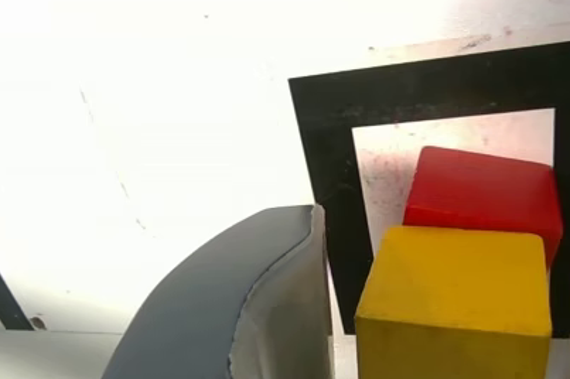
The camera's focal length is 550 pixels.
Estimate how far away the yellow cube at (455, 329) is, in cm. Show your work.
Real size ≈ 4.0 cm
Edge pixels: (356, 325), (550, 333)
Size in pixels = √((550 - 356)² + (333 - 325)²) = 194 px
Distance = focal length × real size / size in pixels = 550 × 4.0 / 194 = 11.3 cm
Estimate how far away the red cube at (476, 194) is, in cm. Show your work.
Real size ≈ 4.2 cm
Edge pixels: (415, 176), (561, 221)
Size in pixels = √((561 - 415)² + (221 - 176)²) = 153 px
Distance = focal length × real size / size in pixels = 550 × 4.2 / 153 = 15.1 cm
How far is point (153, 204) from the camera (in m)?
0.220
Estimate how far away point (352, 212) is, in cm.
19.8
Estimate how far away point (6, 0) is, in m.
0.187
